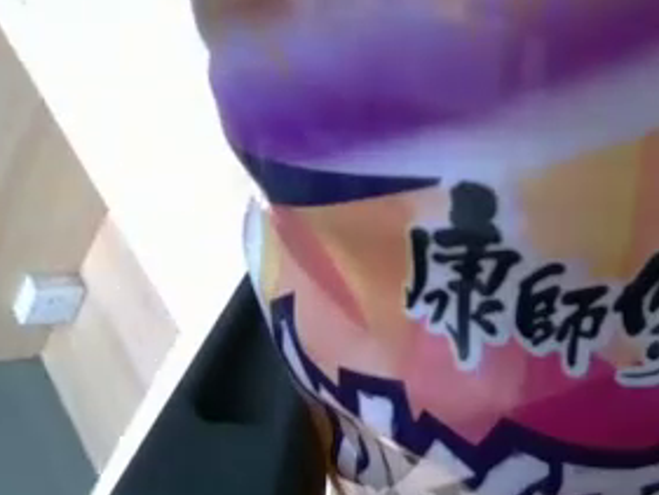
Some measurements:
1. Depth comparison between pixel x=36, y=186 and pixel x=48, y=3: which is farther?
pixel x=36, y=186
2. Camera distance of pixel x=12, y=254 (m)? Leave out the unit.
1.29
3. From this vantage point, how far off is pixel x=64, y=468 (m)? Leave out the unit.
1.36
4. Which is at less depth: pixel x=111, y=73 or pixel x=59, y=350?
pixel x=111, y=73
